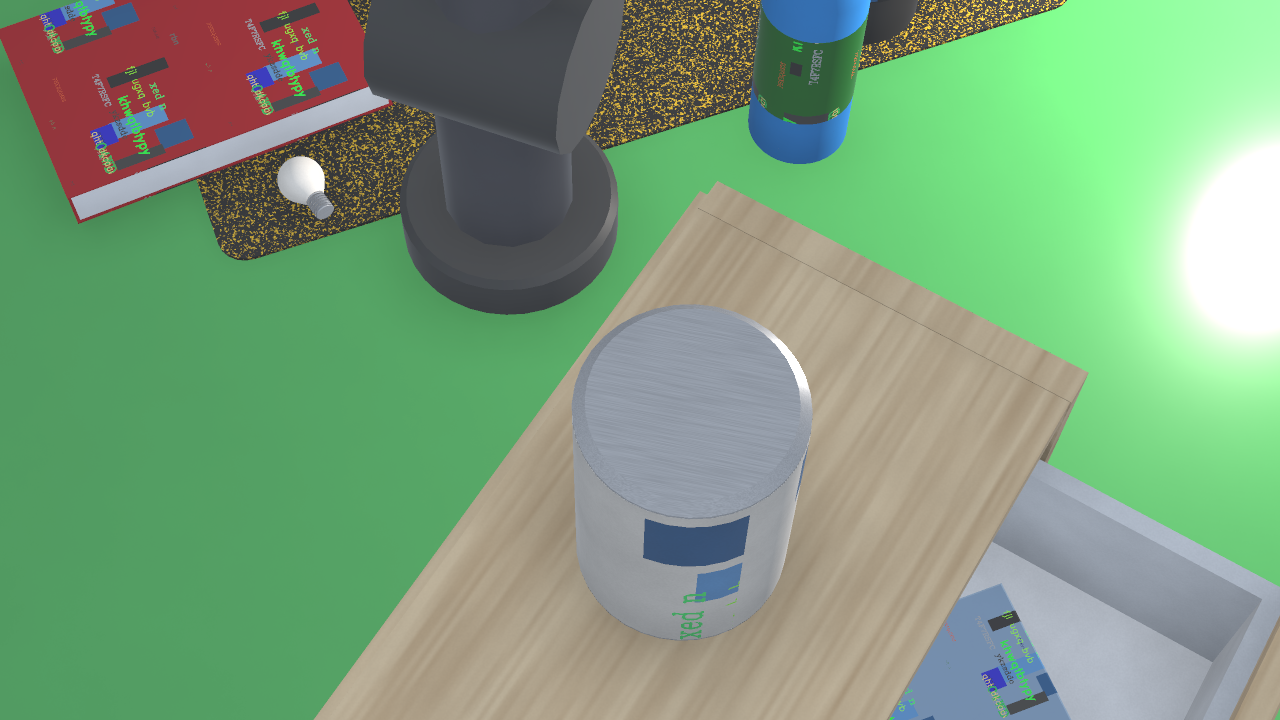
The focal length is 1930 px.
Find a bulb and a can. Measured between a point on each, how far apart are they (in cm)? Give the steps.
Bulb: at (305, 185), depth: about 111.3 cm
Can: at (687, 468), depth: about 57.6 cm
Offset in the image plane: about 24.7 cm
Depth offset = 111.3 - 57.6 = 53.7 cm
Distance = sqrt(offset in the image plane^2 + depth offset^2) = sqrt(24.7^2 + 53.7^2) = 59.1 cm
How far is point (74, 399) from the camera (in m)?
1.071
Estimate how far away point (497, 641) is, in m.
0.665
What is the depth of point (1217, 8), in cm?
121.8
